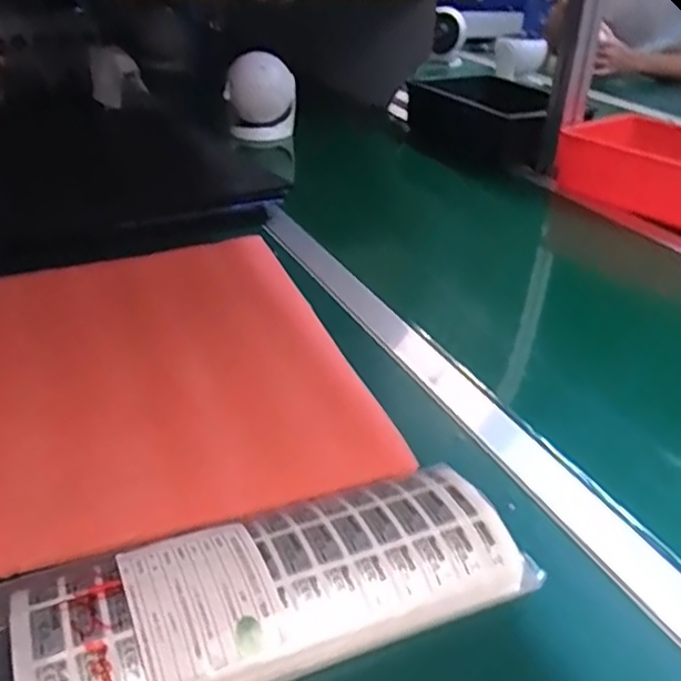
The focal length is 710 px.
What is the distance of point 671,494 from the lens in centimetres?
119.1

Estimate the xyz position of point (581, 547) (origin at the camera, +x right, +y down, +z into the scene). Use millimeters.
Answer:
(163, 140, 480)

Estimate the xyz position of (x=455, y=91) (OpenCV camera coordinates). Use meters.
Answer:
(0.202, -0.439, 1.253)

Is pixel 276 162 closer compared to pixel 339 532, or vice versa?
pixel 339 532

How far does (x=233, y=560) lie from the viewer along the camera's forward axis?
0.402 m

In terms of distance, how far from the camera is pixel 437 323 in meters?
1.469

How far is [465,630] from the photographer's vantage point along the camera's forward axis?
411 millimetres

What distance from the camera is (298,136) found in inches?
50.84

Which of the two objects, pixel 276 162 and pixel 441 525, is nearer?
pixel 441 525

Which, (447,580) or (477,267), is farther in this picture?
(477,267)

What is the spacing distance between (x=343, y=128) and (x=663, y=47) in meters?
0.990

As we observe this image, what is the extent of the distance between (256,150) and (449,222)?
0.404 m

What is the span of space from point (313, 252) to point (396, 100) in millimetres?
552

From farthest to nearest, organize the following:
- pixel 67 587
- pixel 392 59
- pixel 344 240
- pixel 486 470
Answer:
1. pixel 344 240
2. pixel 392 59
3. pixel 486 470
4. pixel 67 587

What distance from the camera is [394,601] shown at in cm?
39.9

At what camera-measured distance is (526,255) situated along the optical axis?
1.356 metres

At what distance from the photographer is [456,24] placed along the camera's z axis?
1.876 m

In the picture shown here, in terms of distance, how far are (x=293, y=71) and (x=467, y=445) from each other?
0.884m

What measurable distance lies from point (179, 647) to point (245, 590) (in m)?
0.044

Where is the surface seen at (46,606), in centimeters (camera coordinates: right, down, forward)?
(-15.5, 14.0, 37.4)

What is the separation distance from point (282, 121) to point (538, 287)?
1.752 ft

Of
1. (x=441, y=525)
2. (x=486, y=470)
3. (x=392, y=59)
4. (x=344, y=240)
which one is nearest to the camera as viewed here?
(x=441, y=525)

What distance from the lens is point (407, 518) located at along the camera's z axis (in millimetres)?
436
